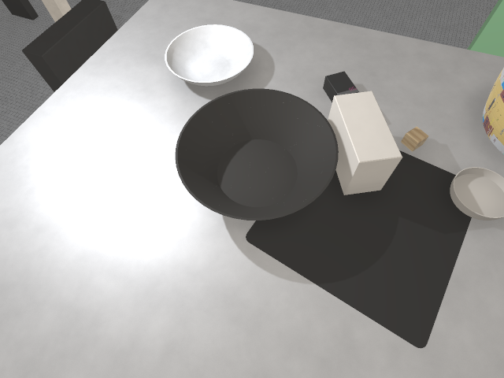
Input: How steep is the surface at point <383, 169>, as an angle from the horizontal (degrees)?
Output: 90°
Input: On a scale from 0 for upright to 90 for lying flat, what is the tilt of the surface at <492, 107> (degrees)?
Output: 12°
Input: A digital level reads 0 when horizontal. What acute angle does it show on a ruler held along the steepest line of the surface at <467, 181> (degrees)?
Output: 0°
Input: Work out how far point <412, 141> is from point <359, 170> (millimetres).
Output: 150 millimetres
